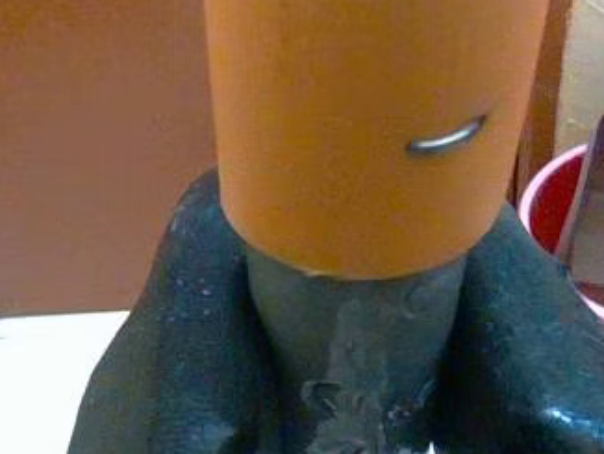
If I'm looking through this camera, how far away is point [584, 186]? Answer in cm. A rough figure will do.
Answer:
74 cm
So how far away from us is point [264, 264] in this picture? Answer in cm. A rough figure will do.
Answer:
6 cm
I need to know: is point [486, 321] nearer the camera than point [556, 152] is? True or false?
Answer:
true
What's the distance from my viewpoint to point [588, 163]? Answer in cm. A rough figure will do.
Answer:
72 cm
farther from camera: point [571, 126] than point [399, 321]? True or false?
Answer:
true
